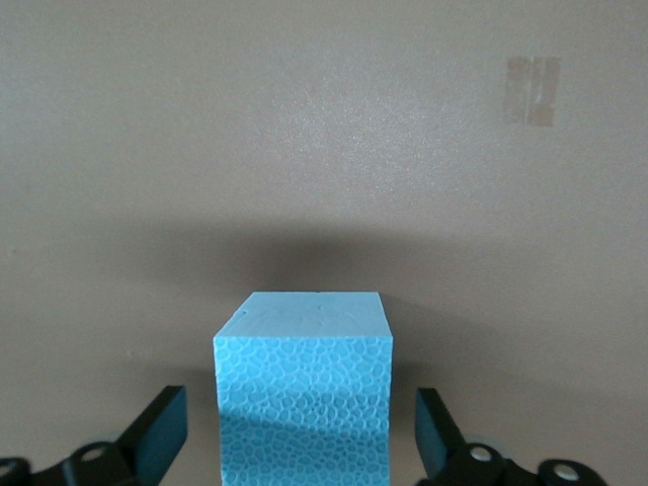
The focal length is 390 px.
### Work out how much the end effector should move sideways and vertically to point at the small sky-blue matte cube located at (304, 390). Measure in m.
0.003 meters to the right, 0.021 meters up

